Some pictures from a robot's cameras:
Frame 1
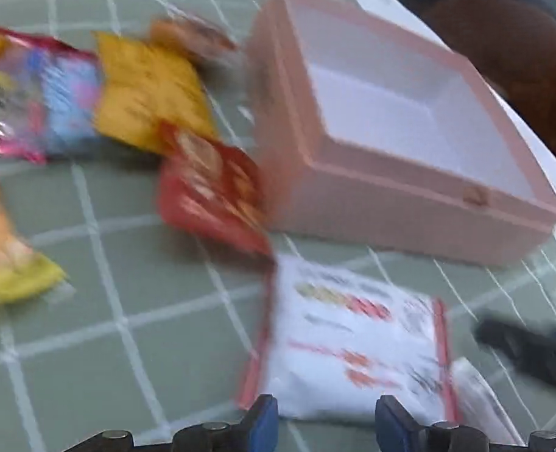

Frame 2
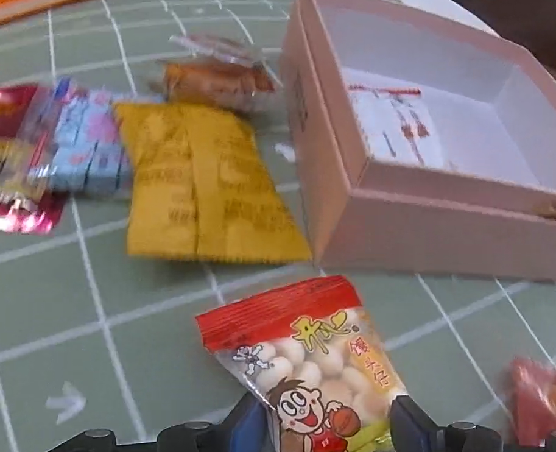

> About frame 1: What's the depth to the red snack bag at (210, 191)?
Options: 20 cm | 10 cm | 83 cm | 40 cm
20 cm
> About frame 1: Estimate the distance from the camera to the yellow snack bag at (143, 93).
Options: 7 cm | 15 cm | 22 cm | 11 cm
22 cm
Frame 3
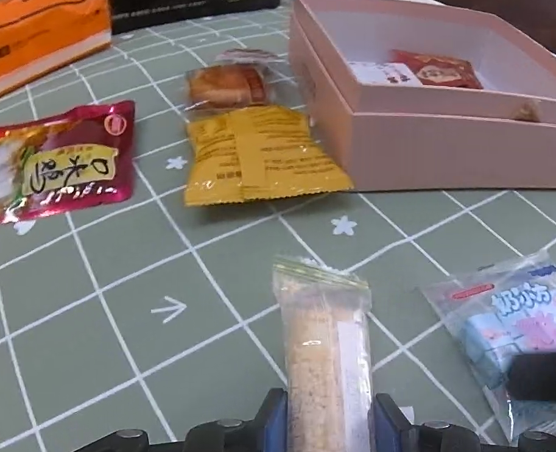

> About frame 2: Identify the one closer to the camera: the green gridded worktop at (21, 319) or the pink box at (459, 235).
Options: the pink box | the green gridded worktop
the green gridded worktop
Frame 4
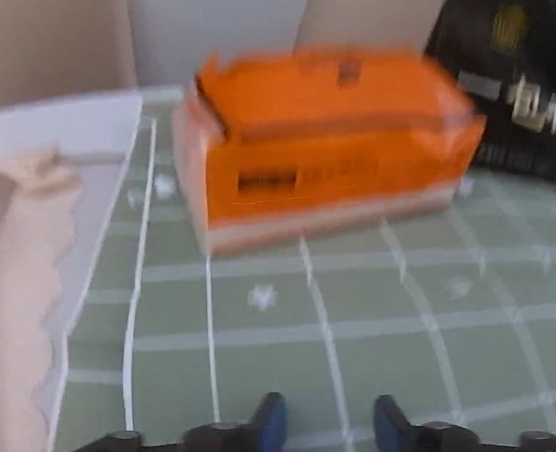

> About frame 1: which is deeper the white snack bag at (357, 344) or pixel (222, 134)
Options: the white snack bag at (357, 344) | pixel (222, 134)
pixel (222, 134)
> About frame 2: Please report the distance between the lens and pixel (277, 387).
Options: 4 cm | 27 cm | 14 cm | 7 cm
14 cm
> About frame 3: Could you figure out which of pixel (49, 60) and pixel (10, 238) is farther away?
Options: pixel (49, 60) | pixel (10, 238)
pixel (49, 60)
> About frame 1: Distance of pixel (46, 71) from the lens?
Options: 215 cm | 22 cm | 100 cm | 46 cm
22 cm
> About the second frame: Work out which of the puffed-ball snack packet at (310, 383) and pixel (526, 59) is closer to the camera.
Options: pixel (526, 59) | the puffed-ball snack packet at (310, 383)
the puffed-ball snack packet at (310, 383)
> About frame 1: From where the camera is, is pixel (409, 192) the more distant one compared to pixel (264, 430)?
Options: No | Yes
Yes
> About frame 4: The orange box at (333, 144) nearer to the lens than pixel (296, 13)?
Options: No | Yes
Yes
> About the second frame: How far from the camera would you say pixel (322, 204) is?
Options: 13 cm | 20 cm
20 cm
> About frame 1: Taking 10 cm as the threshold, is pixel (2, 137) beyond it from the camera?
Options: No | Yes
Yes
